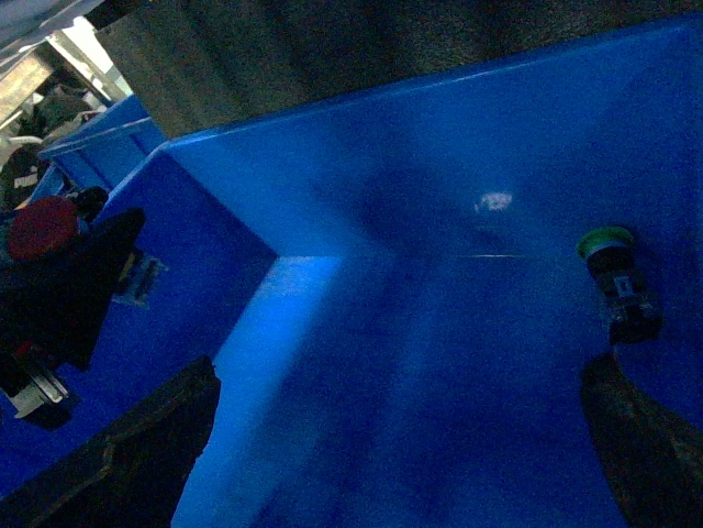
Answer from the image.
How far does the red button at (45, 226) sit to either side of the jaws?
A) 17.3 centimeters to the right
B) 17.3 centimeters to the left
B

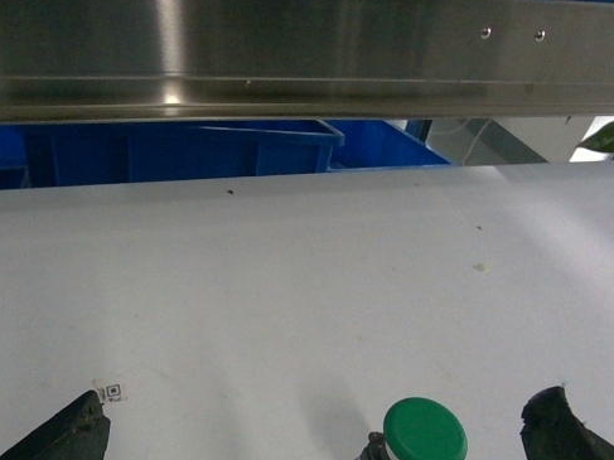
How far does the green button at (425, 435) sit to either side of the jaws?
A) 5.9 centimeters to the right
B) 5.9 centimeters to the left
A

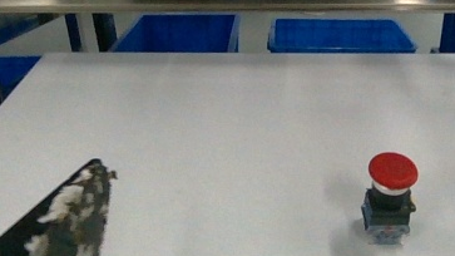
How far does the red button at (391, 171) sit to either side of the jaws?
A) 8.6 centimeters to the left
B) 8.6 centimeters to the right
B

